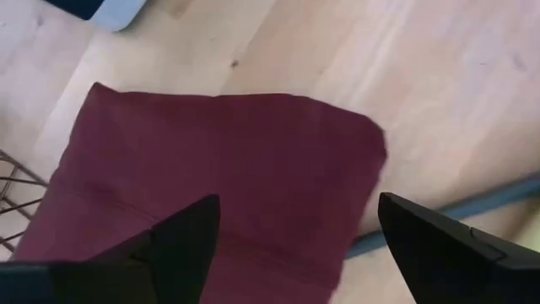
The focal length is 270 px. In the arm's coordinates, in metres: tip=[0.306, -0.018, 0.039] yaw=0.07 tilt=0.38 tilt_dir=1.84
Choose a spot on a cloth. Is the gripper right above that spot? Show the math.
Cloth: at (276, 151)
Where the gripper would land: (296, 192)
Offset right in the image ≈ -0.011 m
Offset up in the image ≈ 0.022 m
Image right, in the arm's axes = (cos(yaw), sin(yaw)) = (cos(0.07), sin(0.07)) = (0.998, 0.070)
Image up, in the arm's axes = (-sin(yaw), cos(yaw)) = (-0.070, 0.998)
Move = offset right × image right + offset up × image up = -0.011 × (0.998, 0.070) + 0.022 × (-0.070, 0.998) = (-0.013, 0.021) m
Target = tip + move = (0.306, -0.018) + (-0.013, 0.021) = (0.293, 0.003) m
Distance to move = √((-0.013)² + 0.021²) = 0.025 m
Lined up (within 0.02 m)? 0.025 ≥ 0.02, so no
